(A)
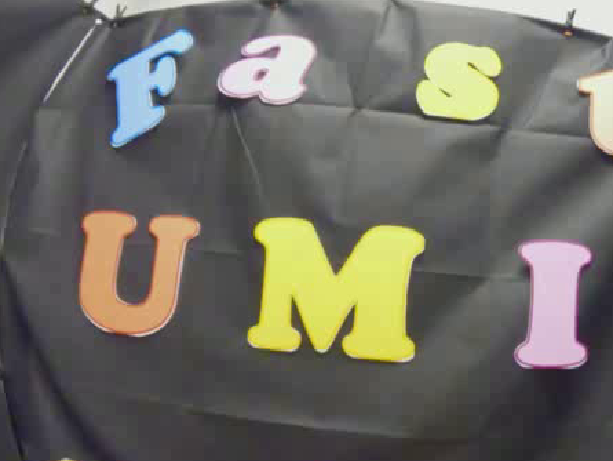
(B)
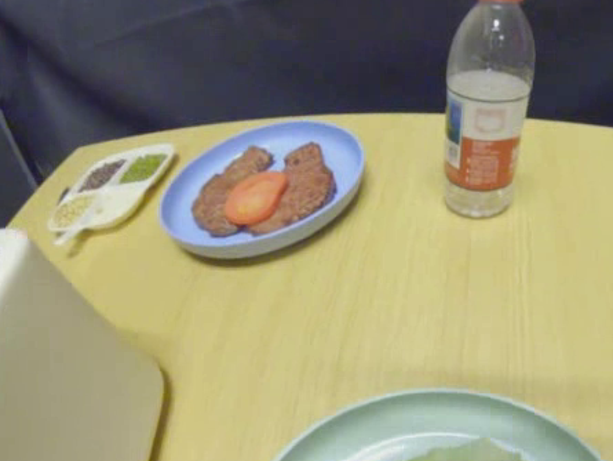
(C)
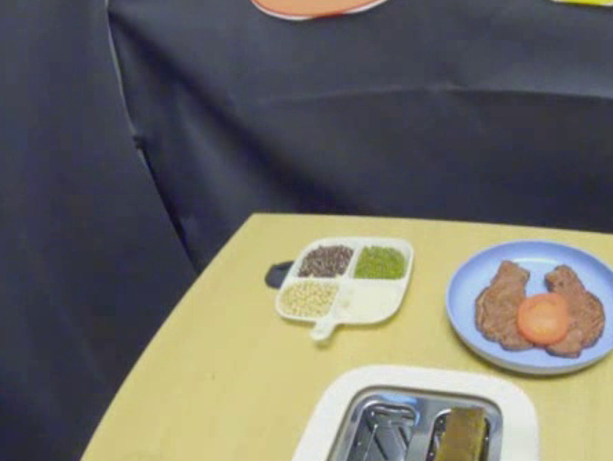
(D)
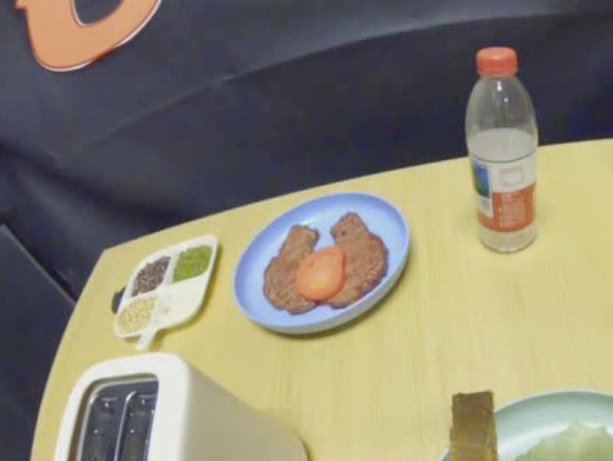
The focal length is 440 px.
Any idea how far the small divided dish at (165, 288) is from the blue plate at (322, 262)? About 23.1 centimetres
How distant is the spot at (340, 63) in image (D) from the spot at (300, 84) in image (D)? About 7.2 centimetres
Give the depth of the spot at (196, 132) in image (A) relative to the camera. About 105.0 centimetres
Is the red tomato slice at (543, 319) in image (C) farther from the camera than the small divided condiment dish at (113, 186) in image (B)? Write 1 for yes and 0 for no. 0
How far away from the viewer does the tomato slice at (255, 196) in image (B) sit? About 41.0 centimetres
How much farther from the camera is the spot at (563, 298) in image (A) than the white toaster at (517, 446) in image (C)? 63.4 centimetres
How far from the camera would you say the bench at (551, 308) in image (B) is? About 27.2 centimetres
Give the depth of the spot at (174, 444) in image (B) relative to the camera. About 26.3 centimetres
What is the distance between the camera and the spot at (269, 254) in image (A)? About 95.9 centimetres
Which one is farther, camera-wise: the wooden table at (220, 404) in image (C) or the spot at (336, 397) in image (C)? The wooden table at (220, 404) in image (C)
